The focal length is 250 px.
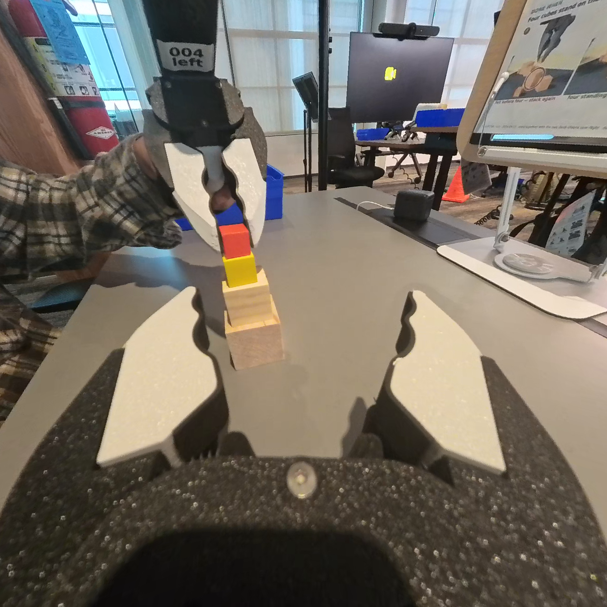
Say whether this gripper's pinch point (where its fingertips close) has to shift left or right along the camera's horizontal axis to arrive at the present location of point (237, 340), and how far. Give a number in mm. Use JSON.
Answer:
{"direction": "left", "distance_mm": 61}

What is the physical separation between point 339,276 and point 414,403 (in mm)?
344

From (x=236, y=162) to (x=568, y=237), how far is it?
5.839 feet

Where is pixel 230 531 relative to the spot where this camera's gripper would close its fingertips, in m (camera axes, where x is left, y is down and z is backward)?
(0.012, 0.047, 0.101)

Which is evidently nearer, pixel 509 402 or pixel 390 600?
pixel 390 600

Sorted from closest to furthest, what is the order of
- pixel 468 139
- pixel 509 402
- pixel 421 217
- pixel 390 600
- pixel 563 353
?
pixel 390 600 < pixel 509 402 < pixel 563 353 < pixel 468 139 < pixel 421 217

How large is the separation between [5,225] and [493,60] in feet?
2.22

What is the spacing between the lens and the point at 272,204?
62.1 centimetres

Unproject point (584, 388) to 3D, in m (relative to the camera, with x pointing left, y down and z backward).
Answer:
(-0.248, 0.075, -0.225)

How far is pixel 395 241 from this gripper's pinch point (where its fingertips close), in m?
0.42

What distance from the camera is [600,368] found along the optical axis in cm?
24.1

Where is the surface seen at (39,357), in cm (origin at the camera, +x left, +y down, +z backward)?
(34.1, 7.0, -32.9)

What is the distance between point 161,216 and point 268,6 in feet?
18.46

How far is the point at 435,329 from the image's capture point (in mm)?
95

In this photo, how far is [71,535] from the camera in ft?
0.15

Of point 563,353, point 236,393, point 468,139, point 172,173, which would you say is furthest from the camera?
point 468,139

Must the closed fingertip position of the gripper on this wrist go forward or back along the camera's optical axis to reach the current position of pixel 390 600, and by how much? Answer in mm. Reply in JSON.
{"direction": "back", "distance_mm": 107}

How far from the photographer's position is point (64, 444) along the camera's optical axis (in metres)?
0.06

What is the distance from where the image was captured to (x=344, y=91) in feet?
15.27

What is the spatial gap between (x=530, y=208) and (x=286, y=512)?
4.23 m

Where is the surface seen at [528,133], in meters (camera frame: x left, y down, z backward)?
(-0.285, -0.216, -0.324)

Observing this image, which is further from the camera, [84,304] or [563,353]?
[84,304]

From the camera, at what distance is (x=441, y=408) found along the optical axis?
2.64 inches

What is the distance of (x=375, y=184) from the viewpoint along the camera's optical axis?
438.9cm

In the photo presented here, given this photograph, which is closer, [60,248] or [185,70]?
[185,70]

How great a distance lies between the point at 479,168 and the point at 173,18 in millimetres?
2986

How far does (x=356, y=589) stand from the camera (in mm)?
37
